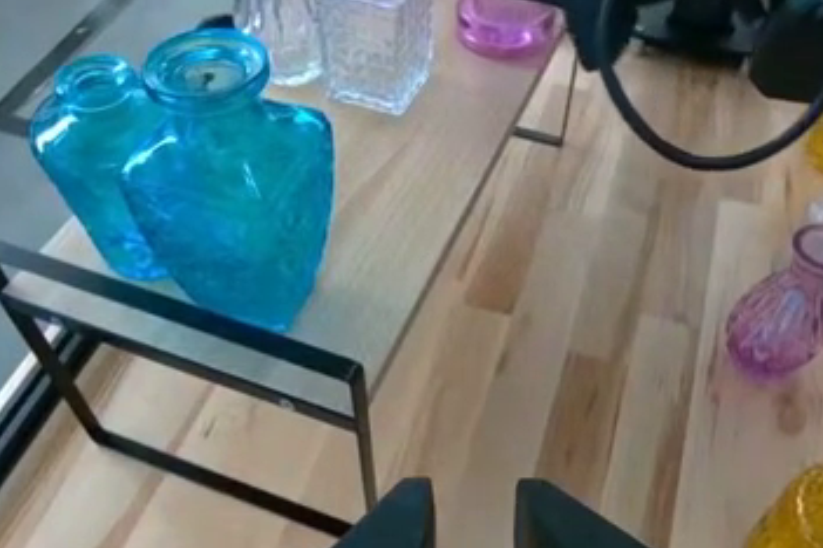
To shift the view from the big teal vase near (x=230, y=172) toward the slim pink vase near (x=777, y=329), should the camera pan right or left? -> right
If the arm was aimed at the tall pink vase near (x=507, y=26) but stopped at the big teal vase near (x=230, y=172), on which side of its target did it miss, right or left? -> left
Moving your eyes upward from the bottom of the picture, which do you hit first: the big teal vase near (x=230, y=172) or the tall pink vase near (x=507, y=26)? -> the big teal vase
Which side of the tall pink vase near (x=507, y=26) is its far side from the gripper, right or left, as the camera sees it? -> right
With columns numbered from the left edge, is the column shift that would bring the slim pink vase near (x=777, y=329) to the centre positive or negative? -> negative
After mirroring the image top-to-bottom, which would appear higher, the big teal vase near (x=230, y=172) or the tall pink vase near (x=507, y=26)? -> the big teal vase
